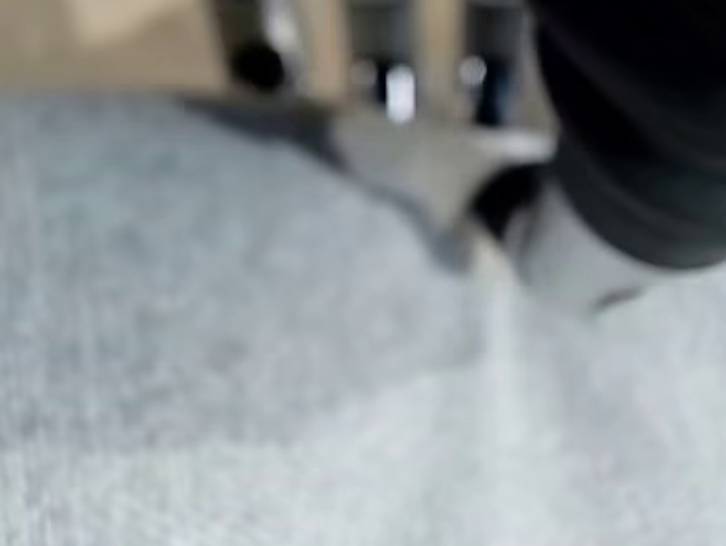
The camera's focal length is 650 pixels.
nearer of the spot at pixel <338, 124> and the spot at pixel <223, 469>: the spot at pixel <223, 469>
depth to the spot at pixel <439, 118>: 12 cm
range to the spot at pixel <617, 536>: 11 cm
viewer distance to the spot at pixel <359, 122>: 11 cm
camera-to-spot at pixel <525, 53> distance: 12 cm
